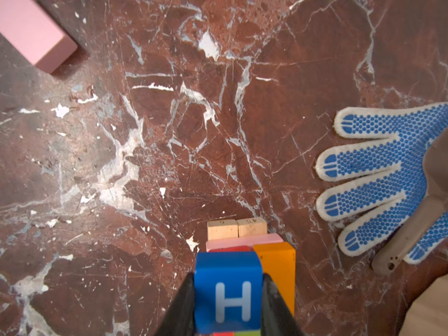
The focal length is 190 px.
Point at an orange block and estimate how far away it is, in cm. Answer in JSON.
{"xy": [276, 254], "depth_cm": 13.4}
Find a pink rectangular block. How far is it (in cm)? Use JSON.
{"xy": [250, 240], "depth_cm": 15.1}
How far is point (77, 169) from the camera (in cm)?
15.2
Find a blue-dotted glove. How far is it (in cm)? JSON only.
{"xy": [388, 159], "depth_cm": 18.3}
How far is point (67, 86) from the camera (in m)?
0.147
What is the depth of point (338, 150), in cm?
17.7
